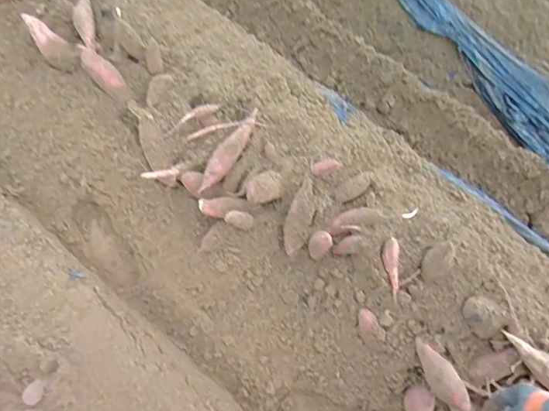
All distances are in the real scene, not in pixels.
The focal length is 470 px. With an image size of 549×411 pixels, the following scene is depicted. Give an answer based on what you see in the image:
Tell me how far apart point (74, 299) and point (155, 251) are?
251 mm

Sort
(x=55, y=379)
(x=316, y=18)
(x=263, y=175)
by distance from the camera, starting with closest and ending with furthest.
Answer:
(x=55, y=379) → (x=263, y=175) → (x=316, y=18)

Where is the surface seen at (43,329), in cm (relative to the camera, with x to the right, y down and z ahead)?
(-56.9, 30.3, 115.8)

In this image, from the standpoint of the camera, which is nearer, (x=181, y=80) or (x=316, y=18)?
(x=181, y=80)

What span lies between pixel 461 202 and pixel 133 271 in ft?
3.245

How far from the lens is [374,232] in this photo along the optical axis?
4.109 feet

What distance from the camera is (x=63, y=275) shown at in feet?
4.142

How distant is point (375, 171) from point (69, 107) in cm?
96.2

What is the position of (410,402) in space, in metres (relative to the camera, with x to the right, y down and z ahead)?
(0.332, 0.484, 1.183)

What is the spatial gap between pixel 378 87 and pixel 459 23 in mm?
413

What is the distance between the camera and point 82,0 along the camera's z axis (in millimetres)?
1545

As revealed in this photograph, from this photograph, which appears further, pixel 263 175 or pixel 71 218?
pixel 71 218

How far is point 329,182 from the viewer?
4.428ft

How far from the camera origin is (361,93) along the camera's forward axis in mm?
1707

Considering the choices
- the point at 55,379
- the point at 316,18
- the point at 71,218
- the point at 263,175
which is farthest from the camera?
the point at 316,18

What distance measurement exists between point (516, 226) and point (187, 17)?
4.196 feet

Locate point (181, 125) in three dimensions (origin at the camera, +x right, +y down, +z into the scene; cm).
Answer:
(-27.9, -23.9, 138.2)

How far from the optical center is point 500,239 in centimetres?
133.3

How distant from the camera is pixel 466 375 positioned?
46.60 inches

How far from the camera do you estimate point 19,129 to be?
1475 millimetres

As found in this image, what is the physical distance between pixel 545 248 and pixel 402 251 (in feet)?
1.631

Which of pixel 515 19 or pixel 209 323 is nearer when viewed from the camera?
pixel 209 323

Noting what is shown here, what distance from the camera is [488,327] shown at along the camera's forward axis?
1.156 meters
